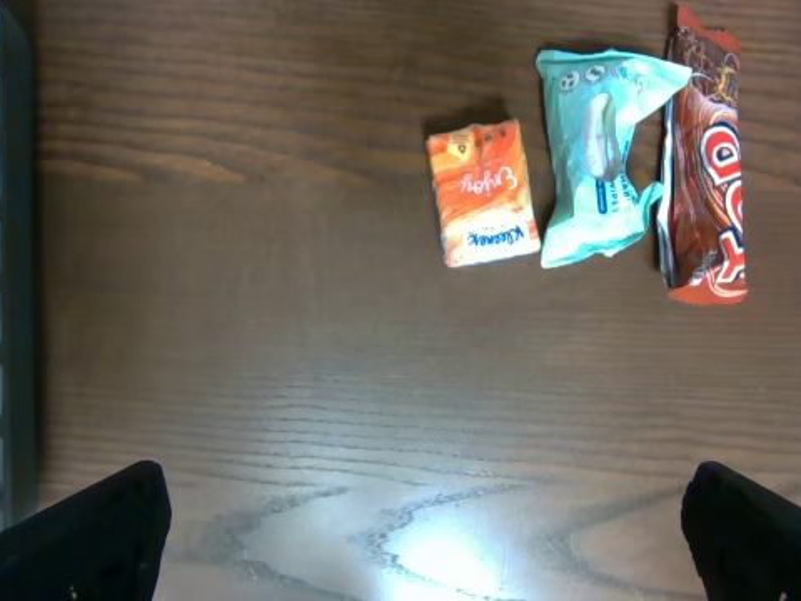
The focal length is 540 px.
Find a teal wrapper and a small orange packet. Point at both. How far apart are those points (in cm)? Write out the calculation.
Teal wrapper: at (611, 85), depth: about 28.4 cm
Small orange packet: at (474, 152), depth: about 29.5 cm
Offset across the image: about 7.8 cm
Depth offset = 29.5 - 28.4 = 1.1 cm
Distance = sqrt(offset across the image^2 + depth offset^2) = sqrt(7.8^2 + 1.1^2) = 7.9 cm
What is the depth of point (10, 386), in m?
0.278
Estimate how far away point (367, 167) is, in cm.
32.1
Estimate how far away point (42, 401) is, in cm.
31.5
